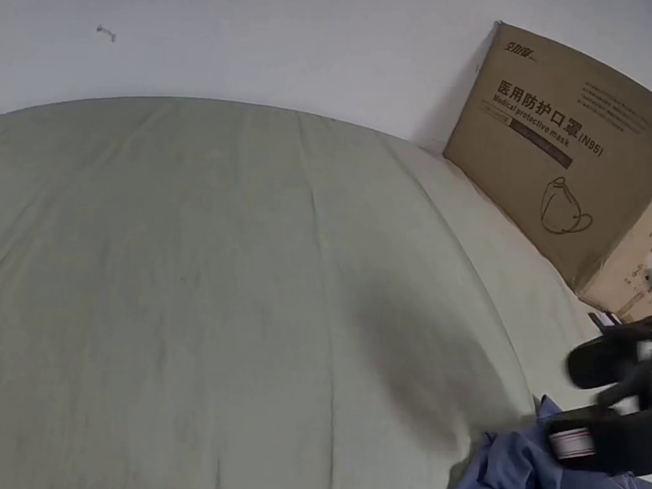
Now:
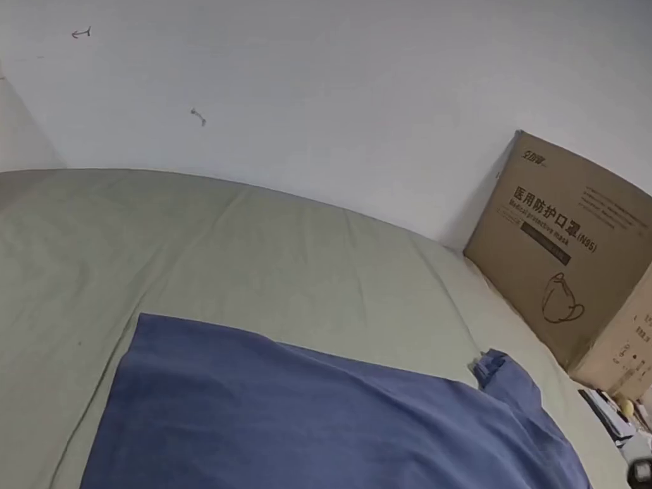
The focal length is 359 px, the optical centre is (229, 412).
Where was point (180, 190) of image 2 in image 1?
[88, 116]
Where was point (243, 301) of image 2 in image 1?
[139, 238]
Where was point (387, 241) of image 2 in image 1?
[350, 143]
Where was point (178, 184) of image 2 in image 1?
[88, 111]
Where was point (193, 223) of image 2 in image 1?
[93, 150]
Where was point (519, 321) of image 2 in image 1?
[515, 231]
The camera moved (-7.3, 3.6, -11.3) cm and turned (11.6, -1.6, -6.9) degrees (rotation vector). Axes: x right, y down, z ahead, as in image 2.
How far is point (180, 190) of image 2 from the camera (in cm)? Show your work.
In image 1: (88, 116)
Lens distortion: too large to triangulate
Depth ≈ 69.8 cm
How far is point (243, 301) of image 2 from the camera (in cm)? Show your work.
In image 1: (139, 238)
Lens distortion: too large to triangulate
Depth ≈ 42.4 cm
